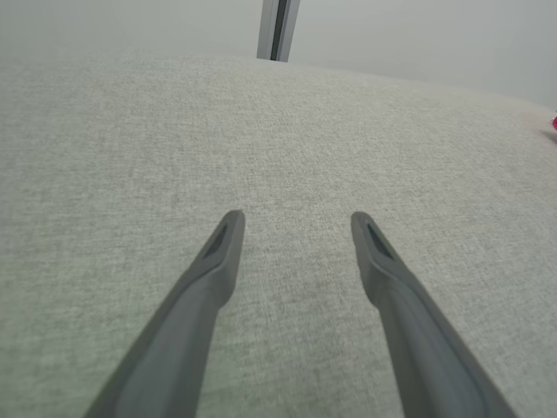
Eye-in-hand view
- Quick one: the point at 295,18 or the point at 507,252, which is farther out from the camera?
- The point at 295,18.
- Can you tell how much farther the camera is from the point at 455,14 than from the point at 20,150?
- Around 43.9cm.
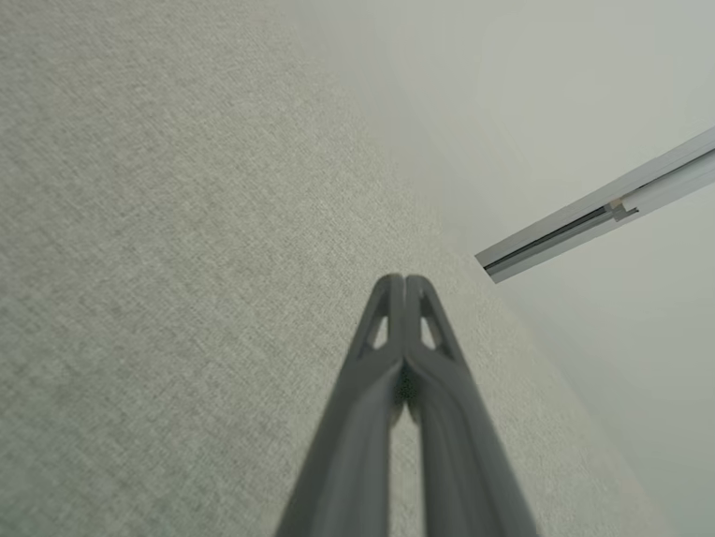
- Quick one: the point at 342,160 or the point at 599,277, which is farther out from the camera?
- The point at 599,277.
- Can you tell how much farther the camera is from the point at 370,198 than from the point at 332,207?
- Around 4.4cm.
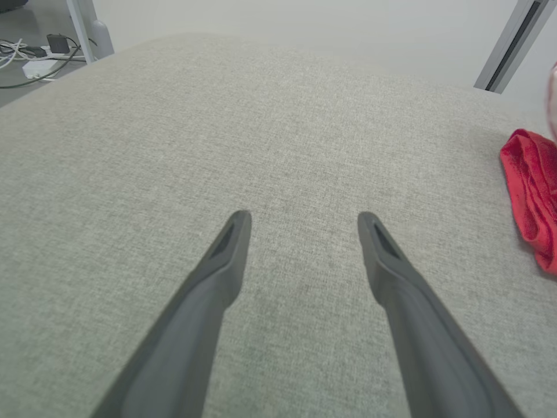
- Quick one: the point at 135,284 or the point at 290,59, which is farther out from the camera?
- The point at 290,59.
